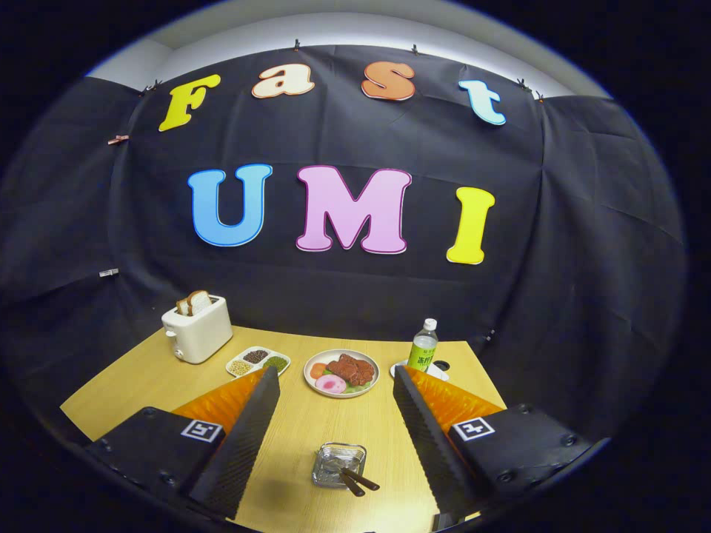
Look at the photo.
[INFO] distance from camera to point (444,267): 0.790 metres
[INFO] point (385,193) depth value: 0.710 metres
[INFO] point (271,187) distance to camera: 0.699 metres
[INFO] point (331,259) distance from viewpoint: 0.776 metres
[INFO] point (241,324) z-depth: 0.851 metres
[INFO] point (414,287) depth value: 0.810 metres
